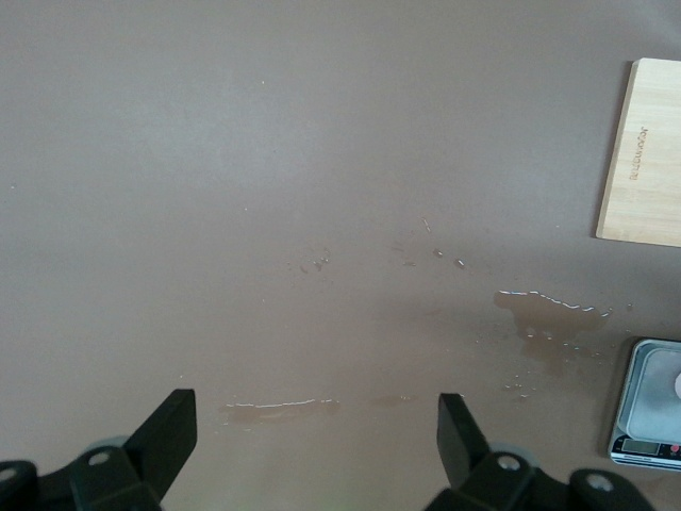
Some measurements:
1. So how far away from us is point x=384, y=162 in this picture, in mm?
581 mm
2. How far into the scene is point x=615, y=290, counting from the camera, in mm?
603 mm
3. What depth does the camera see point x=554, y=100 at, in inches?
22.0 in
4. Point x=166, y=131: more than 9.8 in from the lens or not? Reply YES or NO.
YES
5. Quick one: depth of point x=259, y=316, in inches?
24.6 in
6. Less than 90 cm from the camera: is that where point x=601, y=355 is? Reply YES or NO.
YES
